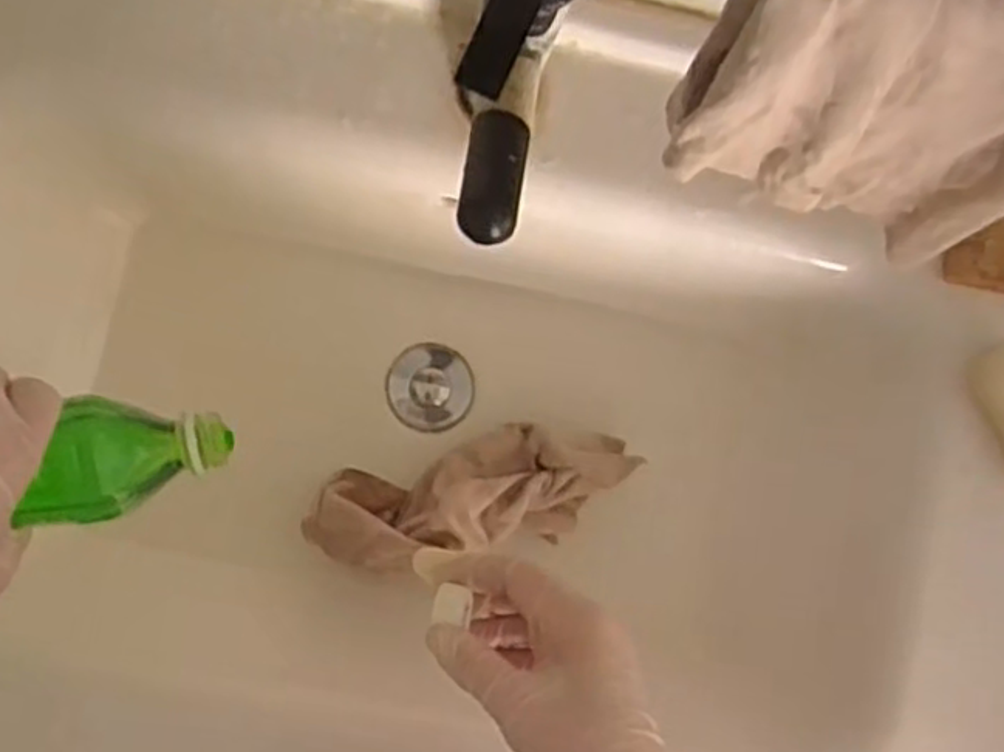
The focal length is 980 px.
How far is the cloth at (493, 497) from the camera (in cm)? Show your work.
Opposite edges: (302, 531), (641, 460)
True size ≈ 23.3 cm
Size in pixels = √((641 − 302)² + (531 − 460)²) = 346 px
Depth = focal length × true size ÷ size in pixels = 980 × 23.3 ÷ 346 = 66.0 cm
